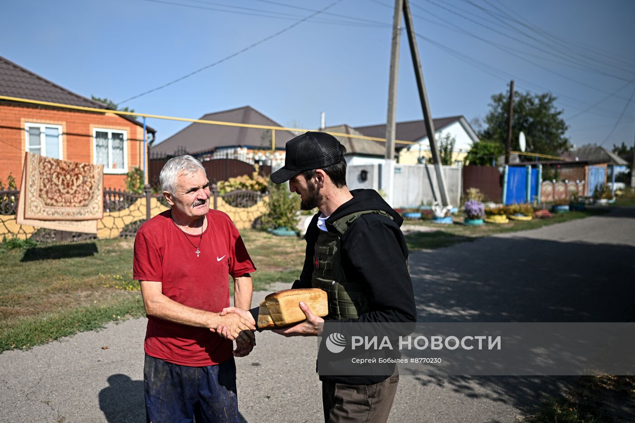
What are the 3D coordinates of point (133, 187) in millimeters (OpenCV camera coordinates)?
(-6201, -809, 14758)

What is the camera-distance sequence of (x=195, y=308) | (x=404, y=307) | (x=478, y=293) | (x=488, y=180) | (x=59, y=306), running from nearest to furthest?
(x=404, y=307), (x=195, y=308), (x=59, y=306), (x=478, y=293), (x=488, y=180)

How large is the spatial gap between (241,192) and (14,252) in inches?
249

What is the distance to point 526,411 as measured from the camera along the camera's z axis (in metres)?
3.47

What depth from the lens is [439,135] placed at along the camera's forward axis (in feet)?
117

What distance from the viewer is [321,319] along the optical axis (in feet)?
6.07

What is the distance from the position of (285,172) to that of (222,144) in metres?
30.7

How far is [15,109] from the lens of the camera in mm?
13219

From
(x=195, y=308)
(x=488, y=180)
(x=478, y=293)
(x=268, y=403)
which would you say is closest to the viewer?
(x=195, y=308)

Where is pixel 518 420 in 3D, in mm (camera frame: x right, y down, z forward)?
(1529, 1593, 3342)

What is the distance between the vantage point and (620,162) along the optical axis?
59.2m

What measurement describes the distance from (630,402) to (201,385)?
3.50 meters

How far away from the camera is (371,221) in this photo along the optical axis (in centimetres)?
179

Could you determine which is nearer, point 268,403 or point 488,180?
point 268,403

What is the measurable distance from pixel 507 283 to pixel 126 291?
6242 millimetres

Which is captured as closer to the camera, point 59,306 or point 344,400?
point 344,400

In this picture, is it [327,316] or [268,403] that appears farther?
[268,403]

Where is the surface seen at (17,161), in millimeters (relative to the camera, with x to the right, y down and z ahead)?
(-9010, -1496, 13156)

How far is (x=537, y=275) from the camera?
8203 millimetres

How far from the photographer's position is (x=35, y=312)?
5402mm

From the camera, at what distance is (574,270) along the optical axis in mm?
8656

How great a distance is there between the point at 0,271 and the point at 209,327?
23.0 ft

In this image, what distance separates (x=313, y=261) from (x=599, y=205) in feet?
109
